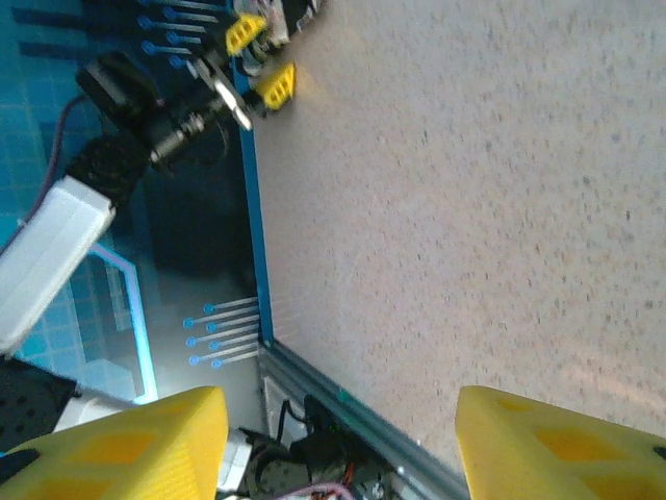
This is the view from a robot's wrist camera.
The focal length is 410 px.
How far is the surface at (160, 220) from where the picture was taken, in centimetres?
The camera is 68.9 cm from the surface at (160, 220).
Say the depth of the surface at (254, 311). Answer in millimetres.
Its depth is about 795 mm.
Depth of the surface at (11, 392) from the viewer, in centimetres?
The camera is 33.9 cm from the surface at (11, 392).
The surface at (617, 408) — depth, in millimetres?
Looks like 234 mm.
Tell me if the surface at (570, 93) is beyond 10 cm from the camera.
Yes.
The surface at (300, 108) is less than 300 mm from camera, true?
No.
